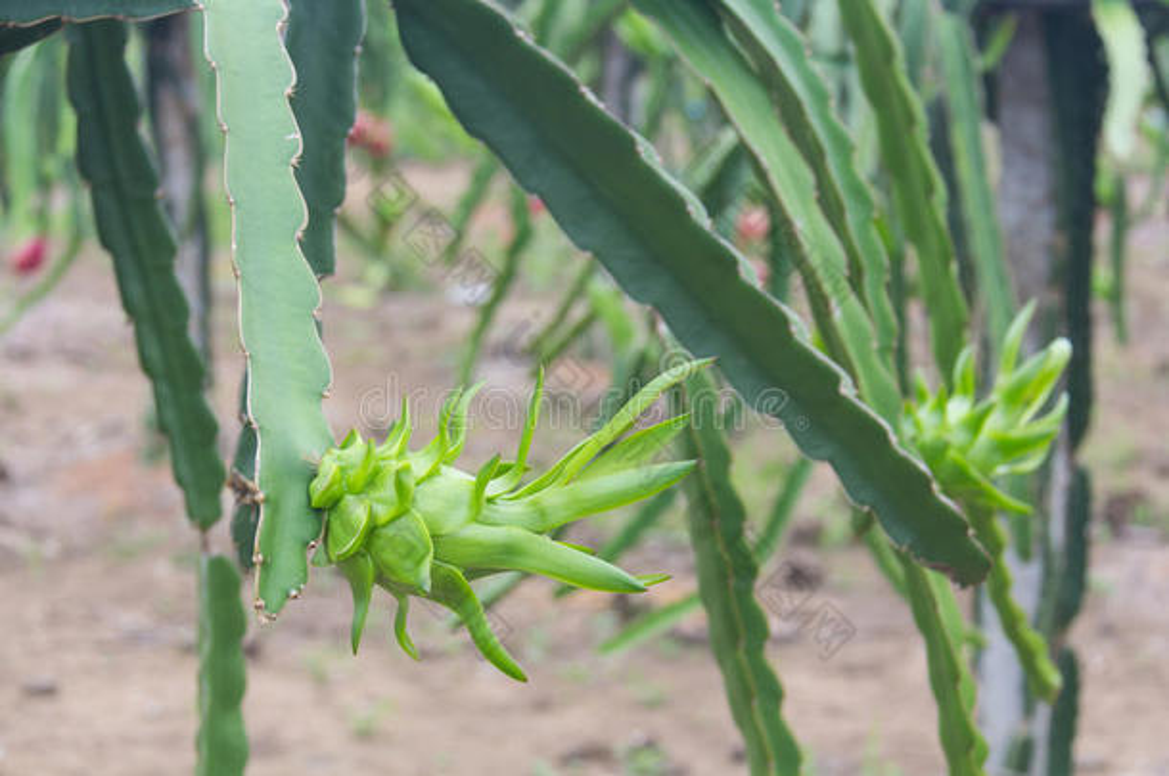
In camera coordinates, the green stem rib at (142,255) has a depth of 98.6 cm.
